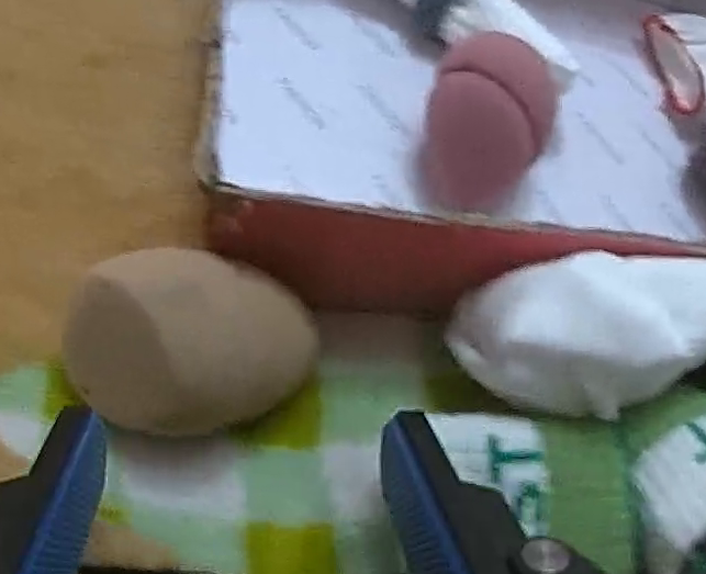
Tell which is farther away: point [430, 445] or point [358, 344]. Tell me briefly.

Probably point [358, 344].

Tell which is farther away: point [642, 406] or point [560, 126]. Tell me briefly.

Probably point [560, 126].

Could you estimate how far point [216, 87] is from the camera? Use centimeters. Tell me briefly.

Approximately 13.9 cm.

Can you tell how far point [195, 262] is from the camera? Use centimeters. Tell me briefly.

It's 13.2 cm away.

What's the camera's distance to point [54, 393]? Use centimeters. Tell me briefly.

I'd say 14.3 cm.

